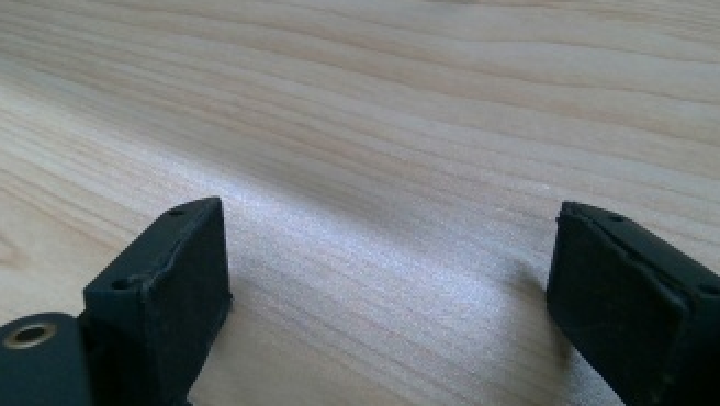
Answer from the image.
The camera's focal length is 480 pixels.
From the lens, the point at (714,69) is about 6 in away.
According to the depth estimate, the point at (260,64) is 5 in from the camera.
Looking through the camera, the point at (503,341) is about 4 in away.
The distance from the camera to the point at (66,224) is 4 in.
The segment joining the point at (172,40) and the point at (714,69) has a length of 6 in.
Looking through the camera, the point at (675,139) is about 5 in away.
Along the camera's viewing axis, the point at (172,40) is 6 in out.
